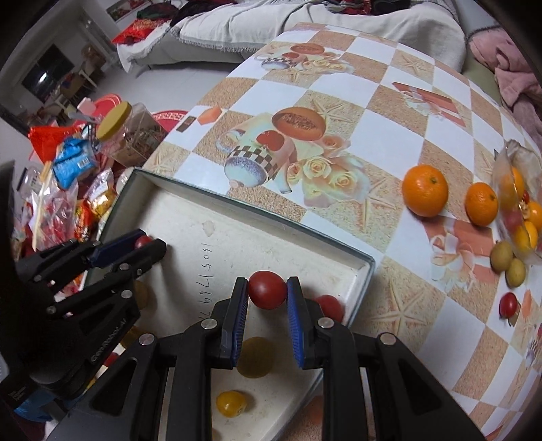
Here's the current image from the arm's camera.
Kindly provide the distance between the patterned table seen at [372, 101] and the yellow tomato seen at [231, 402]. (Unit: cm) 29.1 centimetres
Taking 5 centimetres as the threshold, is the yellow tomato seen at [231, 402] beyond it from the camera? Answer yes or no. Yes
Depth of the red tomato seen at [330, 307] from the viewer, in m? 0.111 metres
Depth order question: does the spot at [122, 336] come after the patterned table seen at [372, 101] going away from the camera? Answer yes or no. No
